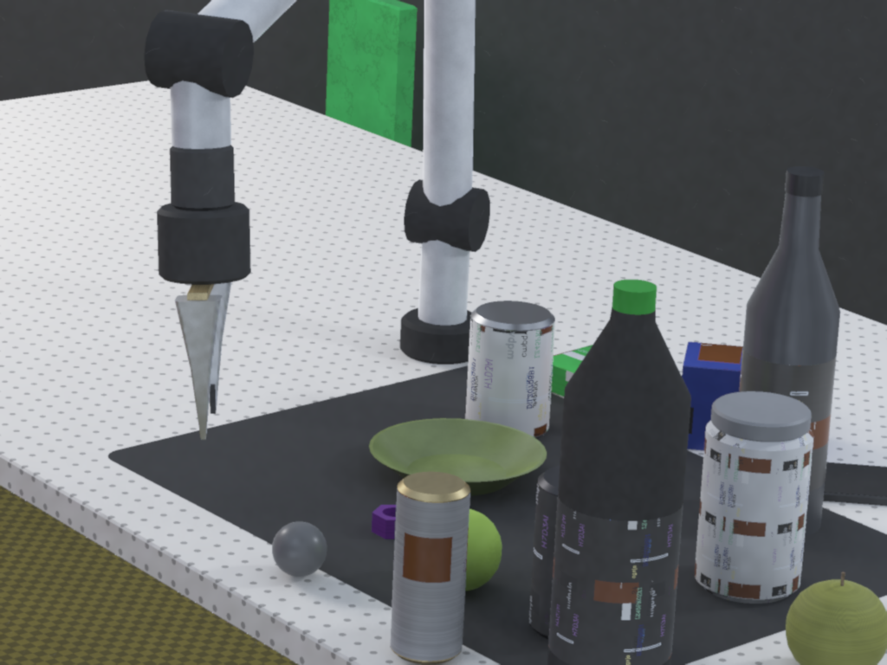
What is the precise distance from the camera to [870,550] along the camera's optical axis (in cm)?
246.1

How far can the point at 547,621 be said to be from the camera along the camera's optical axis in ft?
7.40

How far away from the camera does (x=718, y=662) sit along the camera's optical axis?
88.24 inches

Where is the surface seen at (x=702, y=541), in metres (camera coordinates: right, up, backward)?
(0.201, -0.163, -2.355)

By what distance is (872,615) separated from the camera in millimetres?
2193

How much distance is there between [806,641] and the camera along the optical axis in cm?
219.5

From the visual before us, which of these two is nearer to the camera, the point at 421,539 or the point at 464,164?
the point at 421,539

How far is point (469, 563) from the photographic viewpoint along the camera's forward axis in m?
2.31

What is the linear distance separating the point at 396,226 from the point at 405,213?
45.1cm

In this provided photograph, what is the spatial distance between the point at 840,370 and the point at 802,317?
0.48 m

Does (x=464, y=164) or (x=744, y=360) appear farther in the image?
(x=464, y=164)

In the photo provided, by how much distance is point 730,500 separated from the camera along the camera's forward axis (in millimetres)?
2321

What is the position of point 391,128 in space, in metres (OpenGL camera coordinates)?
(-0.088, 0.342, -5.072)

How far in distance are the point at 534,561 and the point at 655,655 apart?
0.547ft

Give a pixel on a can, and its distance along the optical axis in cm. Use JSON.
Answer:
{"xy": [430, 567], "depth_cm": 218.5}

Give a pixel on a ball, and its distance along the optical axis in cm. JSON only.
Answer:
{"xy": [299, 549], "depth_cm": 233.1}

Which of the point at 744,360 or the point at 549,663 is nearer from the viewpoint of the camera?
the point at 549,663

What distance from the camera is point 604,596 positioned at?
2.10 meters

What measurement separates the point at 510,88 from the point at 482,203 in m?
2.55
